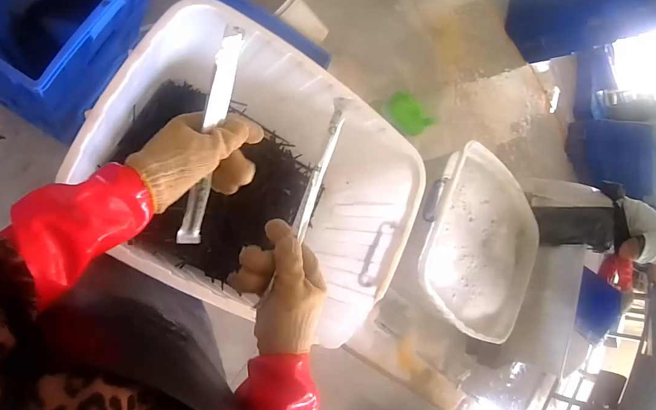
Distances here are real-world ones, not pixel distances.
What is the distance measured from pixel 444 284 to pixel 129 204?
1.182 m

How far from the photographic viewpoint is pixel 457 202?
4.337ft

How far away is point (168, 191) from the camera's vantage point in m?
0.346

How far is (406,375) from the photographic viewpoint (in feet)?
5.406

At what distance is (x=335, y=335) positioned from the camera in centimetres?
76.4

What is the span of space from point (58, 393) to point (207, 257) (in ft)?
2.571

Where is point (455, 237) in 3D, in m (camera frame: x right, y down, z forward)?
(0.471, 0.115, 1.318)

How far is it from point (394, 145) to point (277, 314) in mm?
587

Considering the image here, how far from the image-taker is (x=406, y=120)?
1.483 meters

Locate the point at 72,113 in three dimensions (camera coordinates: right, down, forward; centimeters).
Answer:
(-59.2, -22.5, 71.8)

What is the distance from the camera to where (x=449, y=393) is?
5.917ft

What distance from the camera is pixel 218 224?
0.921 metres

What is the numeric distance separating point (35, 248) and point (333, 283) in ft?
2.431

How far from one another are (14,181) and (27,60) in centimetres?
47.2

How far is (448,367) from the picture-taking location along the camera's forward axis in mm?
1809

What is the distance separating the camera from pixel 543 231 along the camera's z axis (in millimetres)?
1561

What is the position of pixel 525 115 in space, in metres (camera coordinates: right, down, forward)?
(1.501, -0.648, 2.462)
